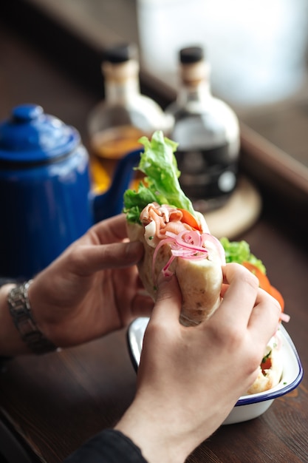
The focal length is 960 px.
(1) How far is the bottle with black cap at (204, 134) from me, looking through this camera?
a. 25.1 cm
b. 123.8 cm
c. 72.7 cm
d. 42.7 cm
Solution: b
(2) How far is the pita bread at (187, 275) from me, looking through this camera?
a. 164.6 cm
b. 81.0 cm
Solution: b
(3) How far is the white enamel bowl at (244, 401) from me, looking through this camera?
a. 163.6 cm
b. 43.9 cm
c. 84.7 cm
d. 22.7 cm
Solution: c
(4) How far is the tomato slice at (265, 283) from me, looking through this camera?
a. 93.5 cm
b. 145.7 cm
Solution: a
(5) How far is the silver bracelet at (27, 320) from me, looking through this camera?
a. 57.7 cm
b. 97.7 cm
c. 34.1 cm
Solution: b
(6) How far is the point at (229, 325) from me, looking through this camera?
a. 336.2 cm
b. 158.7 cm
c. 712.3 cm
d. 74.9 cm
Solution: d
